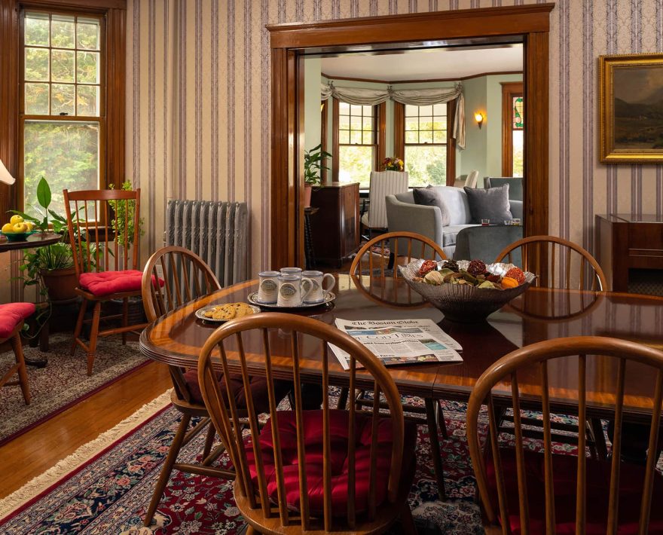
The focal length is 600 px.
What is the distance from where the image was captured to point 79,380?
3.27 metres

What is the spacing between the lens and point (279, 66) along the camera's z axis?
13.1 ft

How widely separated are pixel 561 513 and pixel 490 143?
9388 millimetres

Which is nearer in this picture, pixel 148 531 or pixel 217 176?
pixel 148 531

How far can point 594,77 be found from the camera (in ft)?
11.5

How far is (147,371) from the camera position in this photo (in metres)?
3.47

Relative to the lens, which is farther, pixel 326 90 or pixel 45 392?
pixel 326 90

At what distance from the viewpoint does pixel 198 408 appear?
5.82 feet

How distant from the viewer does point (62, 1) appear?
13.8 feet

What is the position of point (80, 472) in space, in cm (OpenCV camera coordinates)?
(-94, 76, 225)

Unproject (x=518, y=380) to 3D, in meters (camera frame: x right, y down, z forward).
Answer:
(0.39, 0.24, 1.27)

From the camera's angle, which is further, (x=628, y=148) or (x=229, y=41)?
(x=229, y=41)

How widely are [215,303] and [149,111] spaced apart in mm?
2851

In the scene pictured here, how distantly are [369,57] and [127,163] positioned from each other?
5.37 m

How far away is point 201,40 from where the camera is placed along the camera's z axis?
4238 millimetres

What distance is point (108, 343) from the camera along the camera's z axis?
3.99m

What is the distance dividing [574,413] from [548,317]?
0.68m

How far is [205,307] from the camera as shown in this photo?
193 centimetres

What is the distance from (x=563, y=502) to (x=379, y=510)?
38 centimetres

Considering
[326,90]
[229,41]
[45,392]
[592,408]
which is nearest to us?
[592,408]

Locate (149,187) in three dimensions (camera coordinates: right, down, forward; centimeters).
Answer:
(-134, -59, 445)

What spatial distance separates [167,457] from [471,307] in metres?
1.04

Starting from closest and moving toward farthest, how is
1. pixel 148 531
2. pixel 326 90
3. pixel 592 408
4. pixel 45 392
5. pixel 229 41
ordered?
pixel 592 408 → pixel 148 531 → pixel 45 392 → pixel 229 41 → pixel 326 90
